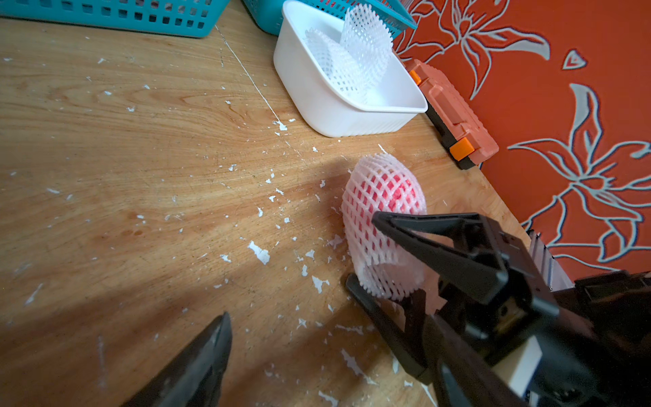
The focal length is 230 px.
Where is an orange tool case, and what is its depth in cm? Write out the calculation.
Position in the image: (466, 140)
Edges: (410, 60), (482, 162)
Size in the image = √((482 − 410)² + (162 − 60)²) = 125 px
Real size ≈ 27.1 cm
Depth = focal length × real size ÷ size in the image = 230 × 27.1 ÷ 125 = 49.9 cm
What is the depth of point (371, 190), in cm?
19.2
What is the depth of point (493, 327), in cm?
13.8
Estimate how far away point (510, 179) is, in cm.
63.1
